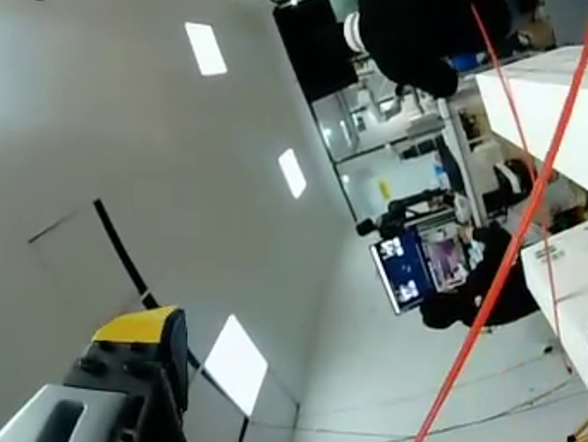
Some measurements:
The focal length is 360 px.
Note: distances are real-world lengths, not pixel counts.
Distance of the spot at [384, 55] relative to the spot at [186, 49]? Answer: 2.548 m.
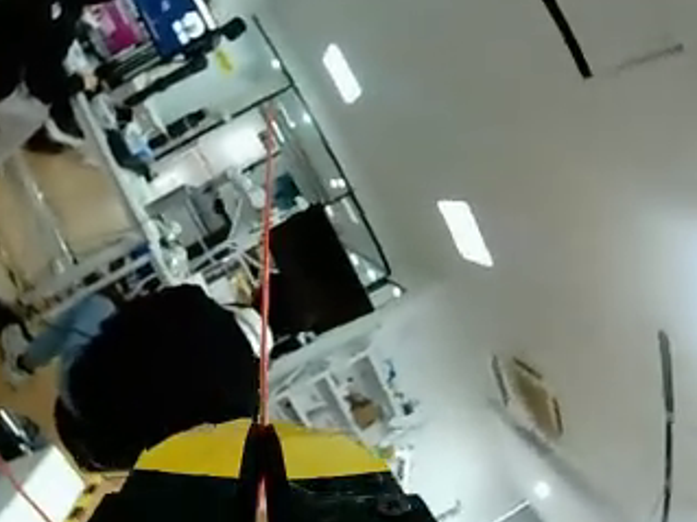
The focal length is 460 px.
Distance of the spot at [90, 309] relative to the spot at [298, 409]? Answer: 3.384 m.
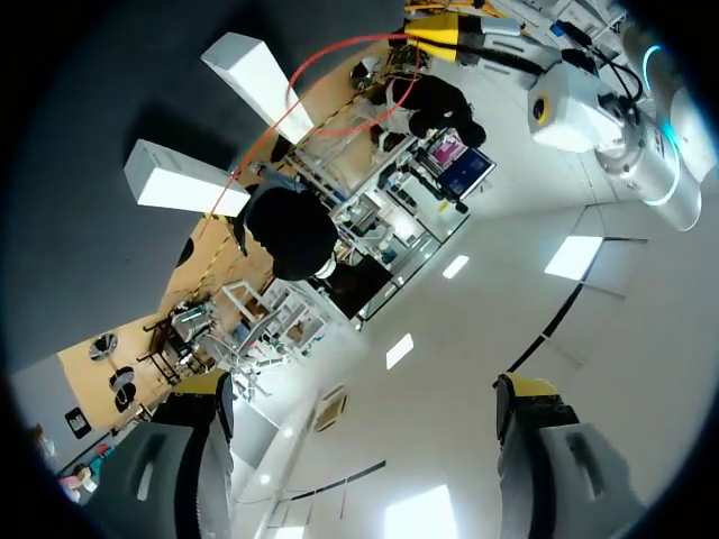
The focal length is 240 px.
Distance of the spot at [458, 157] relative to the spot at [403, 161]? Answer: 0.776 m.
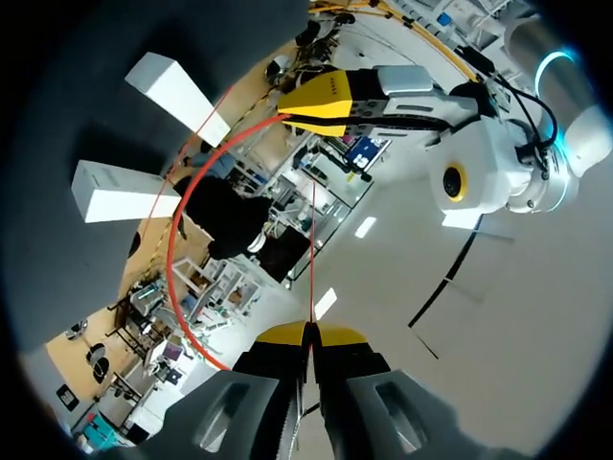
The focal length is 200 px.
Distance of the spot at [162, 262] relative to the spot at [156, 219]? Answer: 0.945 m.
